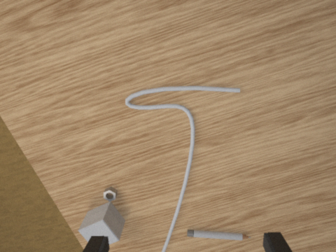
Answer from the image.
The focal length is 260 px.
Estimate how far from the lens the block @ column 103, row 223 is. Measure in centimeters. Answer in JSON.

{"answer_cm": 41}

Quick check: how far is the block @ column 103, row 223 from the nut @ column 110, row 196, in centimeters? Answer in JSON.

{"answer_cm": 4}

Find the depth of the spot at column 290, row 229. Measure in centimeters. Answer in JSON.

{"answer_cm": 45}

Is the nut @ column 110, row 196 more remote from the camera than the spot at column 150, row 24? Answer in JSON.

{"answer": true}

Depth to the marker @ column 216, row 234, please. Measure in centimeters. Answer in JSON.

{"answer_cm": 45}

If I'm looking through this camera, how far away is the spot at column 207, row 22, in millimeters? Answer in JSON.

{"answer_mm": 335}

